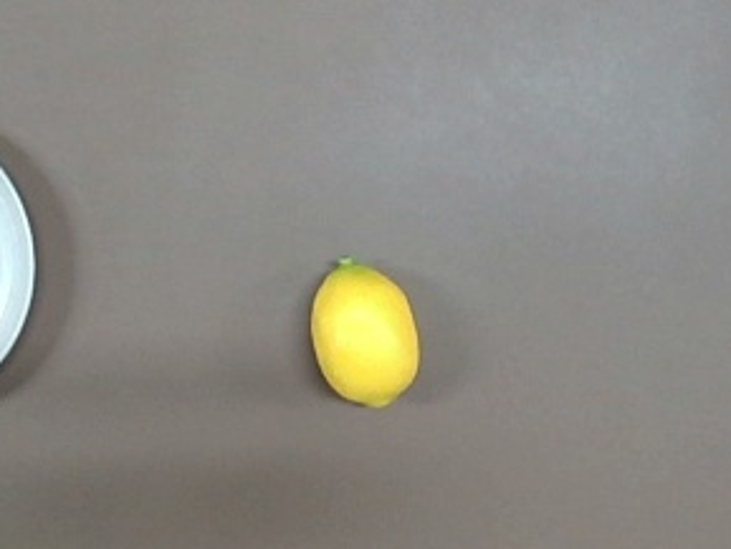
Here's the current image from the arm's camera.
Q: Estimate depth: the surface at (16, 459). A rough figure will do.
A: 65 centimetres
Q: The surface at (626, 87) — depth? A rough figure will do.
A: 62 centimetres
Q: What's the depth to the surface at (239, 350)? A rough figure will do.
A: 64 centimetres
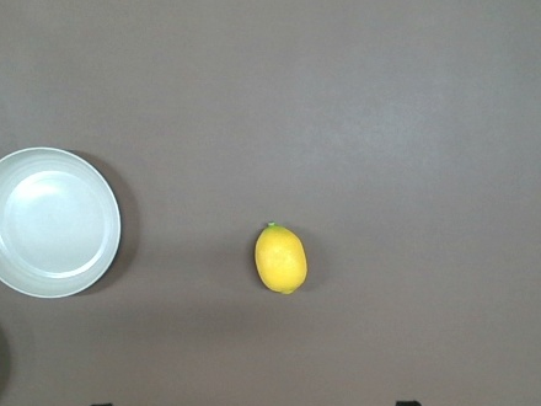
Q: Estimate depth: the surface at (403, 167). A rough figure will do.
A: 62 centimetres
Q: The surface at (89, 299) — depth? A rough figure will do.
A: 66 centimetres
Q: What's the depth to the surface at (521, 137)? A rough figure will do.
A: 61 centimetres
